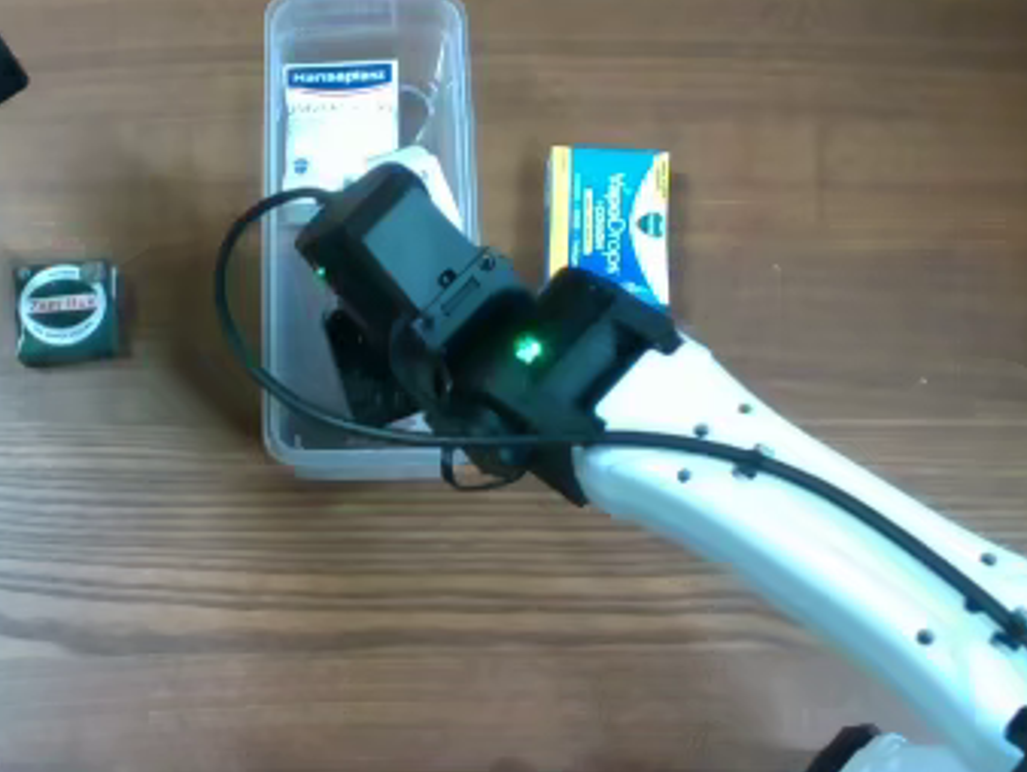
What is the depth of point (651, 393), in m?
0.507
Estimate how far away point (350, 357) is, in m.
0.698
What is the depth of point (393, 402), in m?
0.705
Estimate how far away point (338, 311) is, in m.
0.694
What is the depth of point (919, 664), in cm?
43.3
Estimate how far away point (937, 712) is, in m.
0.440
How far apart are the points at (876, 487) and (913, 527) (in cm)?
1.8
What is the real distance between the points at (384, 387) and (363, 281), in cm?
12.5
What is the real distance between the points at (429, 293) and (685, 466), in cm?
13.5
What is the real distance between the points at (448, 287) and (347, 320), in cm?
12.8
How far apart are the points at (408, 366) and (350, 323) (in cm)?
5.8
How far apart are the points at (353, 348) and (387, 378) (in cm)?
2.4
